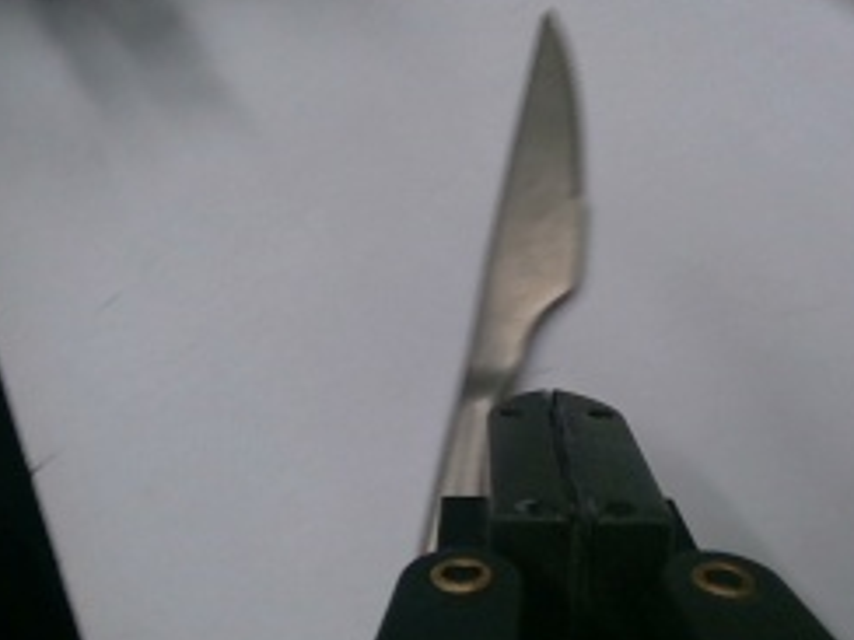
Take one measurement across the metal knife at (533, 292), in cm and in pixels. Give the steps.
Actual span ≈ 1.8 cm
Opposite edges: (485, 282), (560, 299)
Span in the image = √((560 − 485)² + (299 − 282)²) = 77 px
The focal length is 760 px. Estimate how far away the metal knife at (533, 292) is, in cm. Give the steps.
Distance from the camera = focal length × actual span / span in the image = 760 × 1.8 / 77 = 17.8 cm
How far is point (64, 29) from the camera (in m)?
0.256
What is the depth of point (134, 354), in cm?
18.3
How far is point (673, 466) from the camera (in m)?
0.145
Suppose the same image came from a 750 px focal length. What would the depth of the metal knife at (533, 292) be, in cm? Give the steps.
Distance from the camera = focal length × actual span / span in the image = 750 × 1.8 / 77 = 17.5 cm
